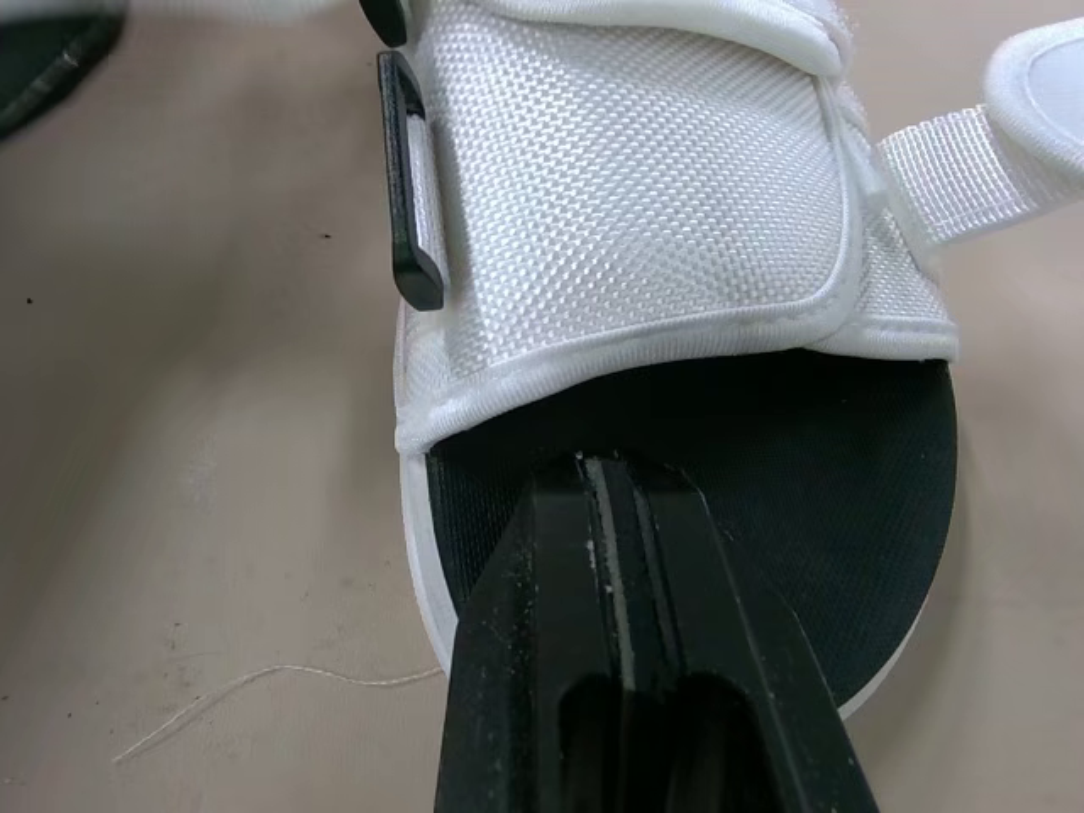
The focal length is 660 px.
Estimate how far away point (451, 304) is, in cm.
9.5
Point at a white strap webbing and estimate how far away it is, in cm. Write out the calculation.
Location: (966, 185)
Opposite edges: (963, 111), (999, 228)
Apparent size = sqrt((999 - 963)**2 + (228 - 111)**2) = 122 px
Real size ~ 2.2 cm
Depth = focal length * real size / apparent size = 660 * 2.2 / 122 = 11.9 cm
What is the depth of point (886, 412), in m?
0.122
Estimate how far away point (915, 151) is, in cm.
11.8
